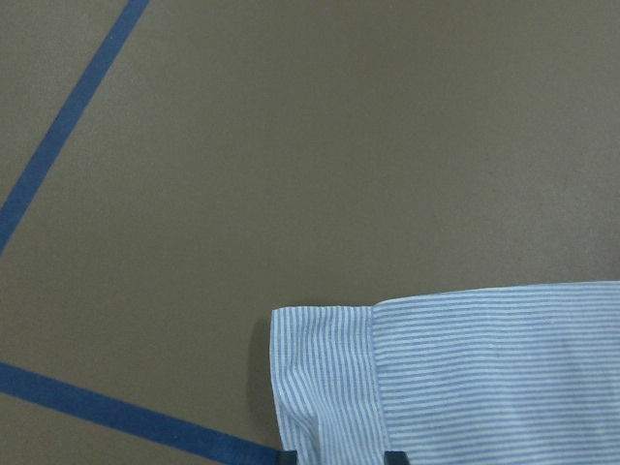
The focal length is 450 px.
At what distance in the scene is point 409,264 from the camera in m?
0.21

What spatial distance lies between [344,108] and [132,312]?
0.14 m

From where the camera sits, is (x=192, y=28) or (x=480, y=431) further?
(x=192, y=28)

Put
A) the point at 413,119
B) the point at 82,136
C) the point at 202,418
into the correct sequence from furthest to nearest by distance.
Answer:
the point at 413,119, the point at 82,136, the point at 202,418

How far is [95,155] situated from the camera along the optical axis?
208 millimetres

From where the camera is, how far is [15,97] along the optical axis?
0.21 metres

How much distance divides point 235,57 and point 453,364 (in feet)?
0.60

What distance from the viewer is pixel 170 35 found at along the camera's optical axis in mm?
237

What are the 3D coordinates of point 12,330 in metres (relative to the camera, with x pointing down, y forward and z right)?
(0.038, 0.177, -0.118)

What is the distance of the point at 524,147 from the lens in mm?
237

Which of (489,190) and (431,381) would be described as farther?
(489,190)

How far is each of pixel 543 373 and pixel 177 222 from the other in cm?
17.2

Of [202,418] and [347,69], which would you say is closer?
[202,418]

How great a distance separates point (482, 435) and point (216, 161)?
0.541 feet

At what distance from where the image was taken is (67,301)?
0.602 feet

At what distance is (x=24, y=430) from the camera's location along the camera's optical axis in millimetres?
166

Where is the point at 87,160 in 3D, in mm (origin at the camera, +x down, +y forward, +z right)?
(-34, 207, -102)

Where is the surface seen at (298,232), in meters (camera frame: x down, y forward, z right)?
(-0.001, 0.206, -0.005)

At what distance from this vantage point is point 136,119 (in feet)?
0.71

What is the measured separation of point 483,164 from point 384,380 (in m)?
0.12

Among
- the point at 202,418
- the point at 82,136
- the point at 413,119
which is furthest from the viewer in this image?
the point at 413,119

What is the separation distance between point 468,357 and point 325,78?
15.4 cm

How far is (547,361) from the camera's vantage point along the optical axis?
0.641 ft
